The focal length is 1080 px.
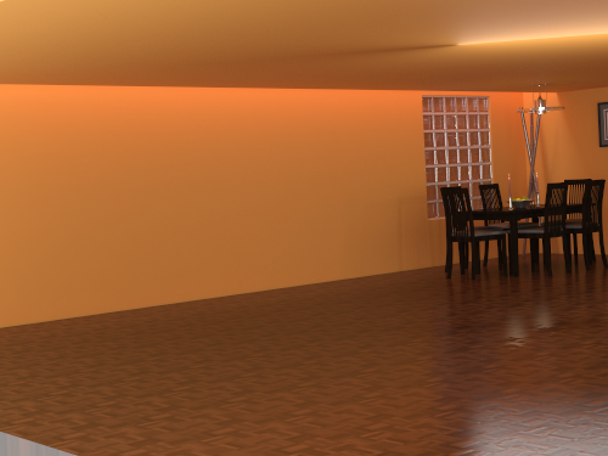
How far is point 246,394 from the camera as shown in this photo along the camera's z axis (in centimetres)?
490

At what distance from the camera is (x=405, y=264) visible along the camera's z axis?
34.9 feet

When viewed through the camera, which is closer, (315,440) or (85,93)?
(315,440)

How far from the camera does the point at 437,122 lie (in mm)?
11001

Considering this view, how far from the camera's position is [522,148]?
11.9 metres

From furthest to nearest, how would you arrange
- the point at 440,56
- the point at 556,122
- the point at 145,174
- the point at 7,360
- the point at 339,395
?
1. the point at 556,122
2. the point at 145,174
3. the point at 440,56
4. the point at 7,360
5. the point at 339,395

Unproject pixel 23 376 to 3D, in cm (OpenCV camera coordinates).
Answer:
(-148, 78, 561)

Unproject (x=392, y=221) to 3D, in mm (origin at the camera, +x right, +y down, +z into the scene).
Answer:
(846, -59, 10513)

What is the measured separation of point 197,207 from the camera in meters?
8.89

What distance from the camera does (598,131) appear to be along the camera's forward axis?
11297mm

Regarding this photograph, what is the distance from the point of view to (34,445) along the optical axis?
13.6 ft

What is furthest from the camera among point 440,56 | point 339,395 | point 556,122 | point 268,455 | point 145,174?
point 556,122

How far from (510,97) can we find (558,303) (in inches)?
182

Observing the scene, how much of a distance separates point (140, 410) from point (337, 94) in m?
5.83

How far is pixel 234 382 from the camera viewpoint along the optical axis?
5.20 m

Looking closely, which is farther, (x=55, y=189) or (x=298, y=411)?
(x=55, y=189)

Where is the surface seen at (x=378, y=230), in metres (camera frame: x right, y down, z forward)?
(0.71, 0.02, 10.39)

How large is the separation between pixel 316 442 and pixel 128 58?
306 cm

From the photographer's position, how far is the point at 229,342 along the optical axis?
6495 mm

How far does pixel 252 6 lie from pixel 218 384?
1795 mm

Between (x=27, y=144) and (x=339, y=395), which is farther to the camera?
(x=27, y=144)

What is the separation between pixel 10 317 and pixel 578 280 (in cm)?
457

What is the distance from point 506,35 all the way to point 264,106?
3.47m
